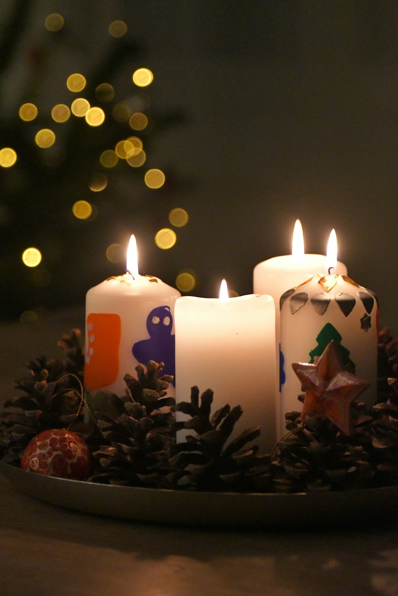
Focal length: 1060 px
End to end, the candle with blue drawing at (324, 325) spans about 13.6cm.
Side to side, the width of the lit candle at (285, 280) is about 7.0cm.
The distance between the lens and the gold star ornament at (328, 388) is 62.7cm.
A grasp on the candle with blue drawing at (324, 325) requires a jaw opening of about 6.4cm.
